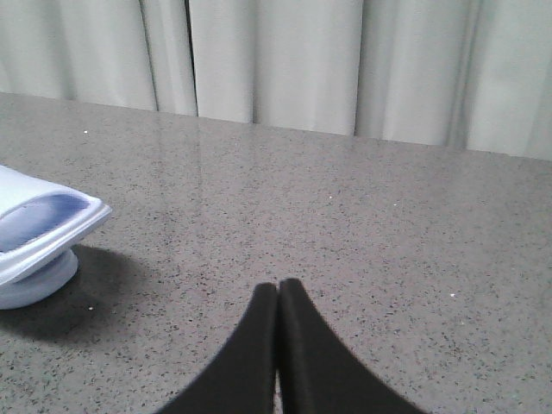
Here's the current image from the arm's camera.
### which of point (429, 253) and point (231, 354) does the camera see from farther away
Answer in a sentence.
The more distant is point (429, 253).

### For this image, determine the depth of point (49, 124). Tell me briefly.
Somewhere near 654 millimetres.

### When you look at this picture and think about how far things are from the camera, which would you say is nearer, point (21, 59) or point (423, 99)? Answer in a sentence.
Point (423, 99) is in front.

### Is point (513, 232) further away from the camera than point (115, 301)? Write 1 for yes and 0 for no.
1

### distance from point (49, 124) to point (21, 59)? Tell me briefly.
About 183 millimetres, straight-line.

